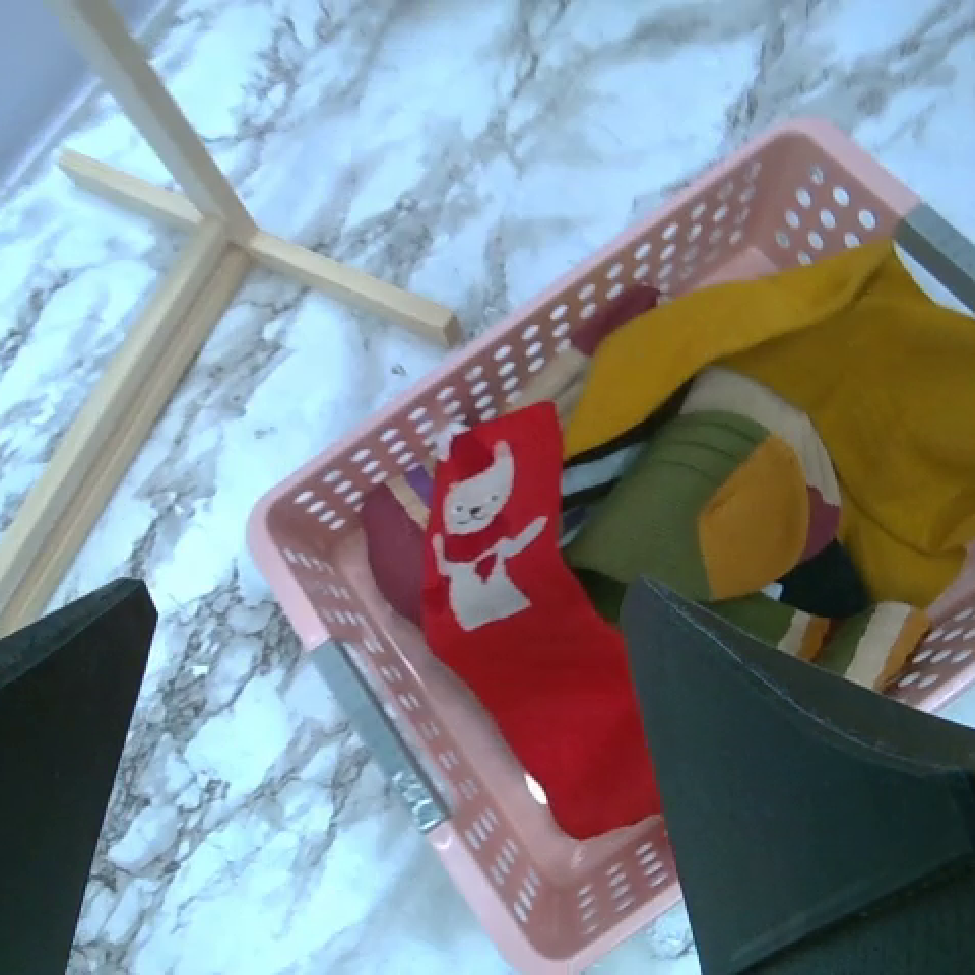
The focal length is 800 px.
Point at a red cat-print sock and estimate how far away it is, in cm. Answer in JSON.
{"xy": [529, 651], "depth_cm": 32.0}
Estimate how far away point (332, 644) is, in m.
0.308
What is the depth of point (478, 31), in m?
0.470
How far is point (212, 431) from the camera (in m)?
0.435
